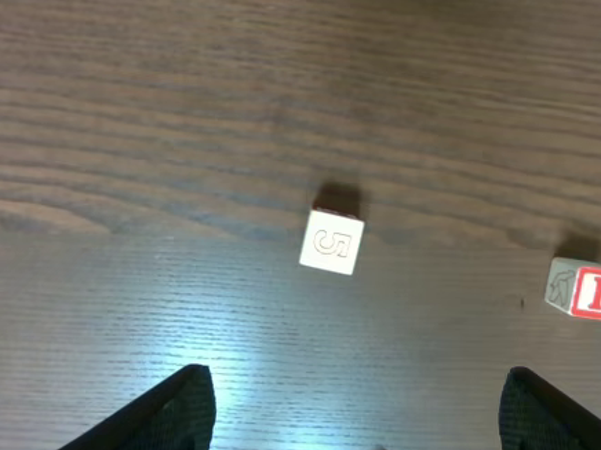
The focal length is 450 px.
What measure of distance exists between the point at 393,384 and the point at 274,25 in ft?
0.755

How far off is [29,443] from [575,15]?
0.423m

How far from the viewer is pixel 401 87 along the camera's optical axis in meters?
0.260

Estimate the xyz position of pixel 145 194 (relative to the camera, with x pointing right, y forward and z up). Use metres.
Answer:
(-0.089, 0.271, 0.017)

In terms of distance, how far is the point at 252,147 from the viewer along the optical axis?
267mm

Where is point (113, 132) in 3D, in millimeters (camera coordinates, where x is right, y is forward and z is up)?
(-105, 268, 52)

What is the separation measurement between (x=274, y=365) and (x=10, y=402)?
15.9 centimetres

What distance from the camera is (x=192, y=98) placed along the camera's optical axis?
0.265 m

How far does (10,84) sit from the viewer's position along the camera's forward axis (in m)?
0.267

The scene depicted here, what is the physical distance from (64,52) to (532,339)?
32.9 centimetres

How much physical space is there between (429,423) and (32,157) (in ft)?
0.950

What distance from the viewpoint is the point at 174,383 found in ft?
0.278

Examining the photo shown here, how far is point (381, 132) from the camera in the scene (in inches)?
10.38

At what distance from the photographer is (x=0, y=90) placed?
26.7 cm

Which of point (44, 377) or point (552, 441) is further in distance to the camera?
point (44, 377)

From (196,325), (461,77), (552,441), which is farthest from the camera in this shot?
(196,325)

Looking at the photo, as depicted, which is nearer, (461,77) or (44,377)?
(461,77)

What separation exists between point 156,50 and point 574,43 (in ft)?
0.809

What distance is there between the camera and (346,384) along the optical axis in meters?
0.282

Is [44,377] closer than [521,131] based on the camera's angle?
No

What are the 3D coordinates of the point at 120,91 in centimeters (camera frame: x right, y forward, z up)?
(-10.0, 26.5, 7.5)

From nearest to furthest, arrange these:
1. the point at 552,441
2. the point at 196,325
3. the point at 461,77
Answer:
the point at 552,441 < the point at 461,77 < the point at 196,325

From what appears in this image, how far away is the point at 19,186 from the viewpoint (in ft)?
0.895
